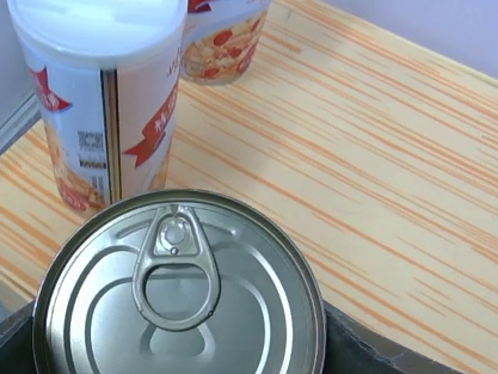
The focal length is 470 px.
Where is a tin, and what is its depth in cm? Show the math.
Position in the image: (180, 320)
Edges: (34, 338), (324, 338)
Span in the image = 324 - 34 = 290 px
Real span ≈ 7.2 cm
Depth = focal length × real span / span in the image = 470 × 7.2 / 290 = 11.7 cm
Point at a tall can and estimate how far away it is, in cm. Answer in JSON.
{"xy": [98, 31], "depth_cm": 16.1}
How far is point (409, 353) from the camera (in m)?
0.097
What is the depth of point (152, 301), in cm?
11.5
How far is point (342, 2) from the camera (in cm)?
43.2
